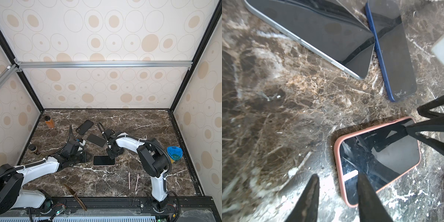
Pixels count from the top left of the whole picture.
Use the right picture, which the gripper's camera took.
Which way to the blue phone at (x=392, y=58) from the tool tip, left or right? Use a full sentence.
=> Measured against the claw, the blue phone at (x=392, y=58) lies right.
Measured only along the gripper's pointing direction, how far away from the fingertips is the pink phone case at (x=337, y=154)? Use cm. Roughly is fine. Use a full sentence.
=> Projected onto the approach axis, the distance from the fingertips to the pink phone case at (x=337, y=154) comes to 4 centimeters.
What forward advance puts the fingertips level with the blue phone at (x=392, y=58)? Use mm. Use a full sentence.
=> The axial distance from the jaws to the blue phone at (x=392, y=58) is 145 millimeters.
